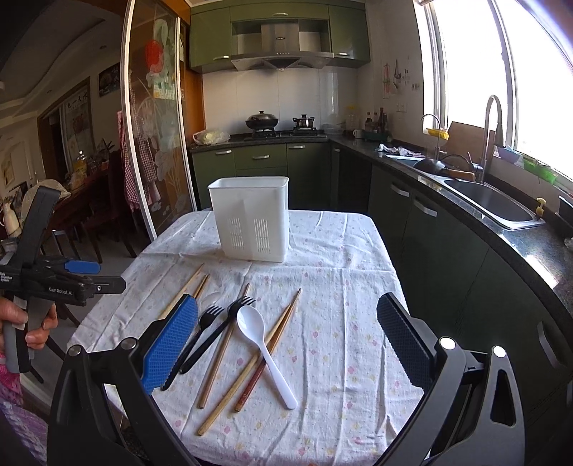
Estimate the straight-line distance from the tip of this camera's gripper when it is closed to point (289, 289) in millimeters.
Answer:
253

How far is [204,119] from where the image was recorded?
84.08 inches

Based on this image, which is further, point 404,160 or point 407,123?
point 407,123

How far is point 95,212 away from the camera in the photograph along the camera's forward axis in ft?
5.178

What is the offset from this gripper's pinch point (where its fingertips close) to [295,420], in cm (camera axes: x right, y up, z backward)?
(1.1, -16.9, -5.5)

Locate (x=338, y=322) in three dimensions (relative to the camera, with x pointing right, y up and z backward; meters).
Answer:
(0.081, -0.128, -0.307)

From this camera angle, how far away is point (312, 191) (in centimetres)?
209.4

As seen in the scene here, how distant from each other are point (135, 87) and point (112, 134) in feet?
5.941

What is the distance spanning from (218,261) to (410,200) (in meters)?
0.711

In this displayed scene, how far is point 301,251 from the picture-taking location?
47.4cm

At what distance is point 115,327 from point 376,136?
6.855 ft

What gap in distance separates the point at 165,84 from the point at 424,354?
195.2 centimetres

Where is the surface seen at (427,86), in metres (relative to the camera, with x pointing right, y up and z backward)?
(1.031, 1.084, -1.062)

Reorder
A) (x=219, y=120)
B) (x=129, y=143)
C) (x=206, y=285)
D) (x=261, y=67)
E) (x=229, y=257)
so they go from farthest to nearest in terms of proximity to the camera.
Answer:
(x=219, y=120) → (x=261, y=67) → (x=129, y=143) → (x=229, y=257) → (x=206, y=285)

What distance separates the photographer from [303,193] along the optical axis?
82.73 inches

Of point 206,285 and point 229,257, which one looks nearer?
point 206,285

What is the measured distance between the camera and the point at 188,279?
404 mm

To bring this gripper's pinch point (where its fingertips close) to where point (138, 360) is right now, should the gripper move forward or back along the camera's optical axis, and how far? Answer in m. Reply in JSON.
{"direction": "back", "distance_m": 0.069}

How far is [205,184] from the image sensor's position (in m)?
1.992

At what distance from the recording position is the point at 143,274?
0.419m

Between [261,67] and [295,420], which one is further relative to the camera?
[261,67]

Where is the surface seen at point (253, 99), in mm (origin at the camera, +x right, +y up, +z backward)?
(-344, 1505, -2072)

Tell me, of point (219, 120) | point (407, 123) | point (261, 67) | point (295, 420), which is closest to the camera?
point (295, 420)

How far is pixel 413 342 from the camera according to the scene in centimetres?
7.0

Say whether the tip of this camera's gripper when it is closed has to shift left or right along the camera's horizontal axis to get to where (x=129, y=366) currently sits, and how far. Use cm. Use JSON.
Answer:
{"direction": "left", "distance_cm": 5.4}

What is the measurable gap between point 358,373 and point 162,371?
0.813 ft

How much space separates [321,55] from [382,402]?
89.57 inches
